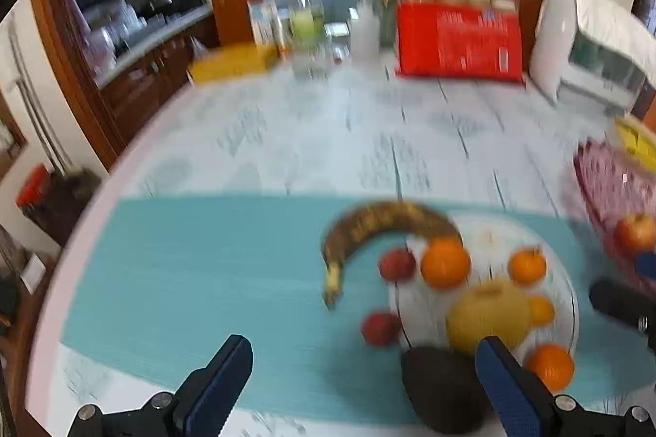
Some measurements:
Please identify which of the small orange fruit at column 444, row 260 and the yellow tissue box at column 235, row 61 is nearest the camera.
=> the small orange fruit
What's the small orange fruit at column 444, row 260's width (inches)?
=> roughly 1.7 in
